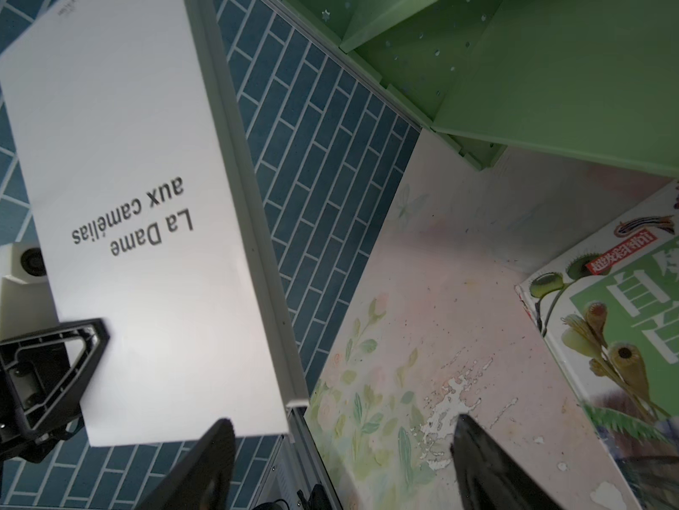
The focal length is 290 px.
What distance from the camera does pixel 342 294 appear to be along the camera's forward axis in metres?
0.715

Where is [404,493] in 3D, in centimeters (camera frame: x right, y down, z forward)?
(8.4, 28.7, 35.8)

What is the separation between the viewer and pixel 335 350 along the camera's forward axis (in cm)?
63.3

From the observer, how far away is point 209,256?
15.3cm

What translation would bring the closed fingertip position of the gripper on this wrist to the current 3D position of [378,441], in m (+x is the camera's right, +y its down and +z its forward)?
(0.061, 0.211, 0.335)

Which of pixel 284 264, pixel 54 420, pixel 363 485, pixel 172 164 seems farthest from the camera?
pixel 284 264

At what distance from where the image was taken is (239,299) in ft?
0.487

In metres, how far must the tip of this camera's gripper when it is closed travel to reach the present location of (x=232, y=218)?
0.104

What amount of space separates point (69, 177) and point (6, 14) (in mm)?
493

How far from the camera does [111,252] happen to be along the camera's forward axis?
0.178 metres

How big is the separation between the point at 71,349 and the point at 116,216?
10.0 cm

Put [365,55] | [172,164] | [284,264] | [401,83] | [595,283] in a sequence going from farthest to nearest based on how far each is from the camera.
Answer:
[284,264] > [401,83] > [365,55] > [595,283] > [172,164]

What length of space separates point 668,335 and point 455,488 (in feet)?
0.792

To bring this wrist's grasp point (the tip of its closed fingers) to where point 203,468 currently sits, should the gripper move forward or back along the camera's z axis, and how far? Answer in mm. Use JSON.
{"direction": "back", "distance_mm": 21}

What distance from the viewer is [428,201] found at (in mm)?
553

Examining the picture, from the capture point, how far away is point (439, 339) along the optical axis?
0.407m

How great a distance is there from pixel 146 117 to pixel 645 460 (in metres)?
0.378

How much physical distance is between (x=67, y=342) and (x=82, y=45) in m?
0.178

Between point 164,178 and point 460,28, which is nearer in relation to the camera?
point 164,178

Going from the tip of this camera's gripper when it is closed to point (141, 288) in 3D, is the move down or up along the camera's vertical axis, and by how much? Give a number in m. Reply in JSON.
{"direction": "up", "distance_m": 0.035}

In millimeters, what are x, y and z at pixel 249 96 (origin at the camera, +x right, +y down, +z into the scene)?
(-179, -295, 585)

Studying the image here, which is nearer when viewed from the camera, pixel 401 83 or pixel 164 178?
pixel 164 178

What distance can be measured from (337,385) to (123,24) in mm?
564

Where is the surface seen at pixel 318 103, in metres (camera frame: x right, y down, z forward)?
(-0.046, -0.308, 0.640)

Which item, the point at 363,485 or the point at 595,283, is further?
the point at 363,485

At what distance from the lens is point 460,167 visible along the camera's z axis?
514 mm

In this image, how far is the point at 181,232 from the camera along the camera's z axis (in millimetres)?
158
